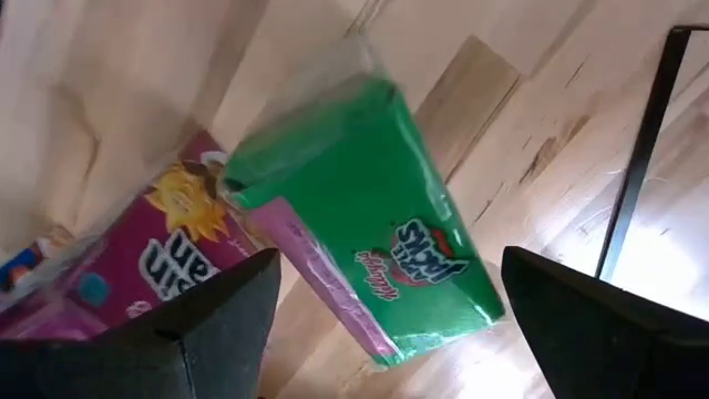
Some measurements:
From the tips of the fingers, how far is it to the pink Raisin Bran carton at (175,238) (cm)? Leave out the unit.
7.9
